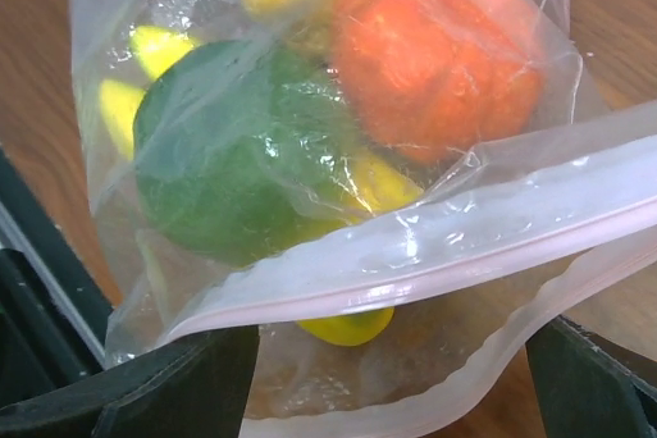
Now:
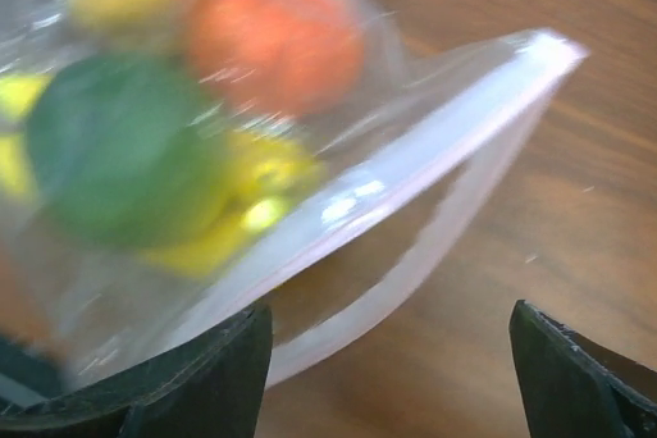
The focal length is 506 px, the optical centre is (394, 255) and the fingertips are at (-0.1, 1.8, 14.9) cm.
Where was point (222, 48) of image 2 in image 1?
[364, 66]
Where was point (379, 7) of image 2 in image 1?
[575, 42]
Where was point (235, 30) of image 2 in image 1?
[382, 48]
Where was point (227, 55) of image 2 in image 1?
[367, 76]
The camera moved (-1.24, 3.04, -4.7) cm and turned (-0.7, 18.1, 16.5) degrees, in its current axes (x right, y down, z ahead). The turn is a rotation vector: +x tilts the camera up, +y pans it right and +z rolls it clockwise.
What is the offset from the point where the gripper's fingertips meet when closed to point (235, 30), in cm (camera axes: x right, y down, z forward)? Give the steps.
Same point in image 1: (382, 48)
Lens distortion: small
Without the rotation = (382, 48) rotated by (0.7, -18.1, -16.5) degrees = (150, 61)
Shift in x = 150 - 235 = -85 px
Pixels from centre = 150 - 394 = -244 px
Depth = (focal length · move right - pixels from centre · move ahead) / shift = (506 · (-1.24) - (-244) · (-4.7)) / (-85) = (-627.44 - 1146.8) / (-85) = -1774.24 / (-85) = 20.9 cm
Right of the camera ≈ -6.7 cm
Down from the camera ≈ -9.4 cm
Offset = (right, down, depth) - fingertips = (-6.7, -9.4, 20.9) - (-0.1, 1.8, 14.9) = (-6.6, -11.2, 6.0) cm
Is that point where the fingertips would close? no
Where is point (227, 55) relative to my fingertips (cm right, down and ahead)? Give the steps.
Same point in image 1: (367, 76)
Lens distortion: small
Without the rotation = (367, 76) rotated by (0.7, -18.1, -16.5) degrees = (142, 94)
Shift in x = 142 - 227 = -85 px
Pixels from centre = 142 - 394 = -252 px
Depth = (focal length · move right - pixels from centre · move ahead) / shift = (506 · (-1.24) - (-252) · (-4.7)) / (-85) = (-627.44 - 1184.4) / (-85) = -1811.84 / (-85) = 21.3 cm
Right of the camera = (x - centre x) · depth / focal length = (227 - 394) · 21.3 / 506 = -7.0 cm
Down from the camera = (y - centre y) · depth / focal length = (55 - 255) · 21.3 / 506 = -8.4 cm
Offset = (right, down, depth) - fingertips = (-7.0, -8.4, 21.3) - (-0.1, 1.8, 14.9) = (-6.9, -10.2, 6.4) cm
Is that point where the fingertips would close? no
